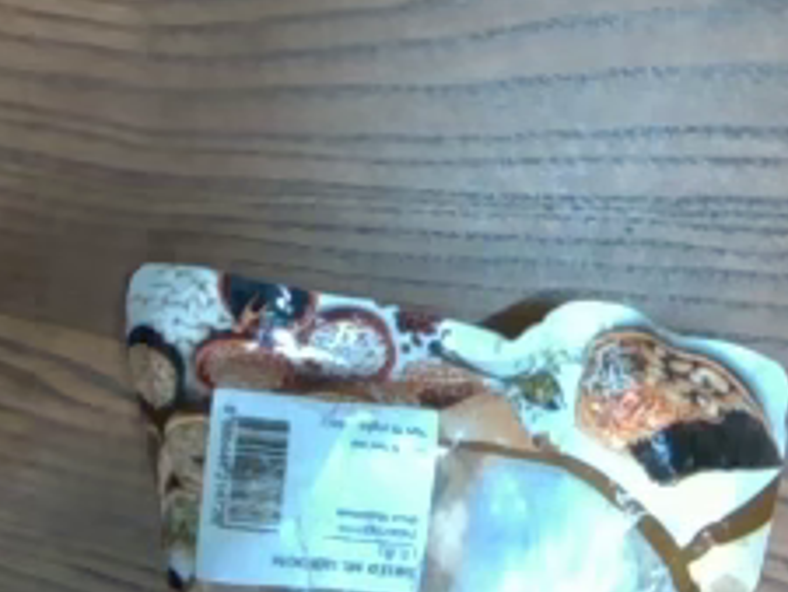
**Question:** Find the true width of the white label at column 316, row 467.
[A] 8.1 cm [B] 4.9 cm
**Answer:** [B]

